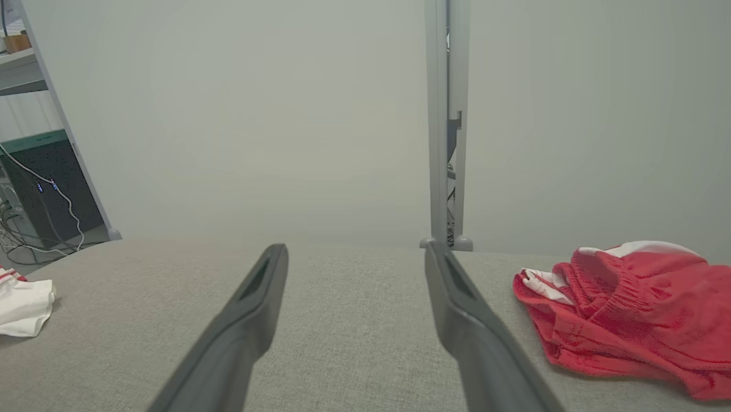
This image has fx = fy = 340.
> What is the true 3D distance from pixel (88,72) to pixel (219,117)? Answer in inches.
15.2 inches
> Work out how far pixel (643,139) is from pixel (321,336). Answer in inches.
24.3 inches
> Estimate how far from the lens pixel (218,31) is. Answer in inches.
26.8 inches
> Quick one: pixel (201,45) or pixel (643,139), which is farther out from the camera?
pixel (201,45)
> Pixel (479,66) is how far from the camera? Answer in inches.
23.7 inches
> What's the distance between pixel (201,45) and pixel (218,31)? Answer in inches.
2.1 inches
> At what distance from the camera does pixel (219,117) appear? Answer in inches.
29.9 inches
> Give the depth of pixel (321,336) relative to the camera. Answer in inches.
12.0 inches
